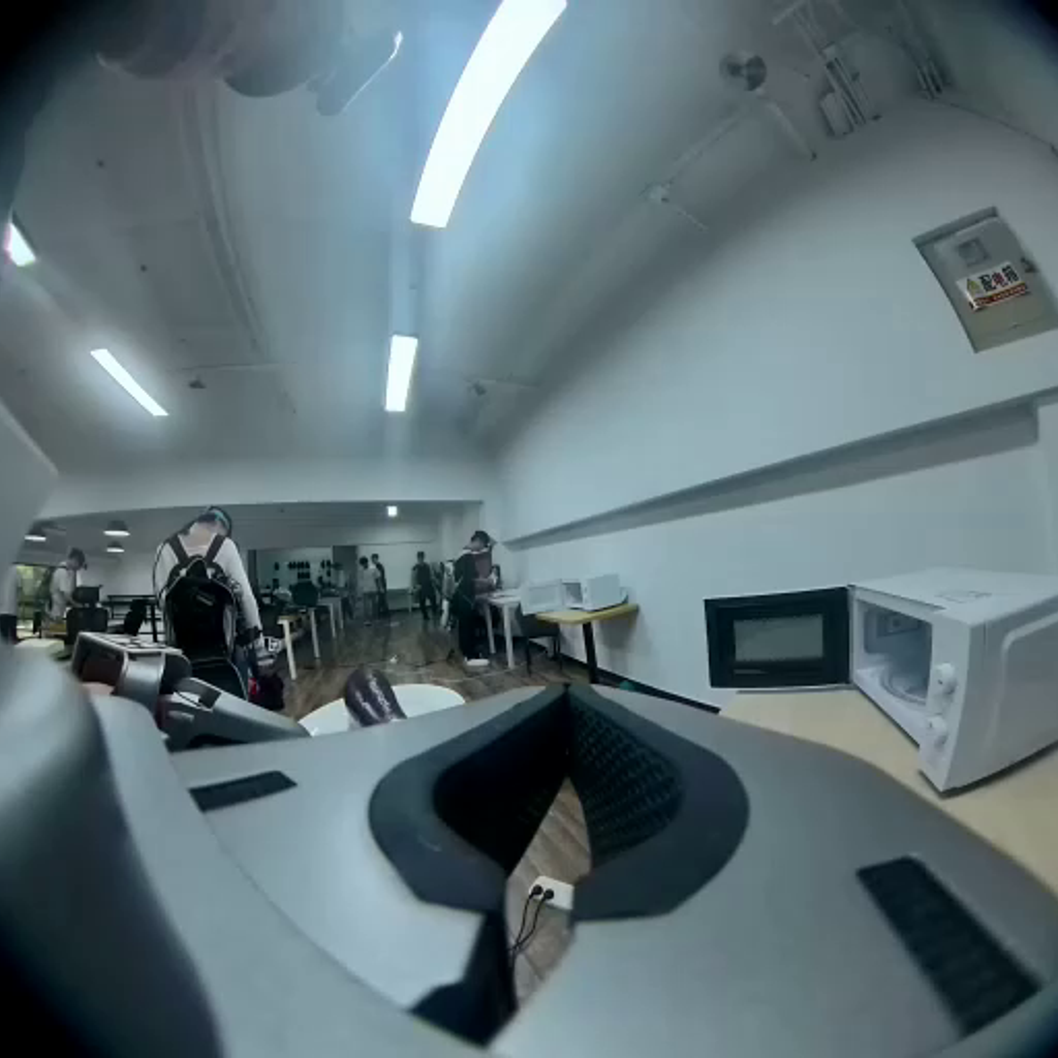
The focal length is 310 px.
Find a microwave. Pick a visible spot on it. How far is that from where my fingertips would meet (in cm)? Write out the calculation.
Where the fingertips would meet: at (547, 677), depth ≈ 10.7 cm
Microwave: at (587, 594), depth ≈ 230.3 cm
Forward = object depth − fingertip depth = 230.3 − 10.7 = 219.6 cm
Right of the fingertips ≈ 16.6 cm
Down from the fingertips ≈ 41.9 cm
Straight-line distance = √(forward² + right² + down²) = √(219.6² + 16.6² + 41.9²) = 224.2 cm
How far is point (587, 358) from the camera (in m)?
2.540
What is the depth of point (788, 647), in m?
0.650
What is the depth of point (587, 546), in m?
2.924
